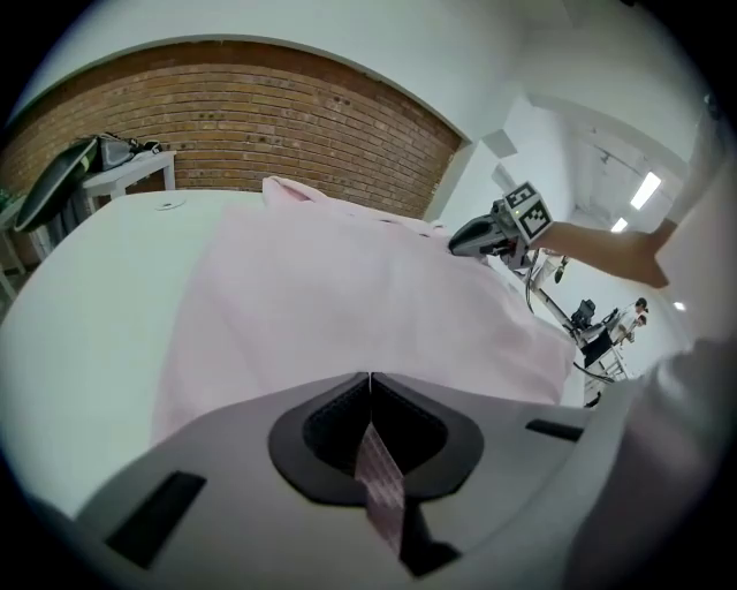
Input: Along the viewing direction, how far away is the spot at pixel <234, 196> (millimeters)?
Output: About 254 millimeters
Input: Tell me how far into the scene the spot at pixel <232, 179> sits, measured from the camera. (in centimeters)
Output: About 84.1 centimeters
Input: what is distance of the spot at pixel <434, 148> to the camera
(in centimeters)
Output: About 120.2 centimeters
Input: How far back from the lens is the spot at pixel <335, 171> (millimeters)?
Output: About 1105 millimeters
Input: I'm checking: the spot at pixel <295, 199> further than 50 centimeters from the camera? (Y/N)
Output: N
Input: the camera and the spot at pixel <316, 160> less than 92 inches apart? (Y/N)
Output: Y
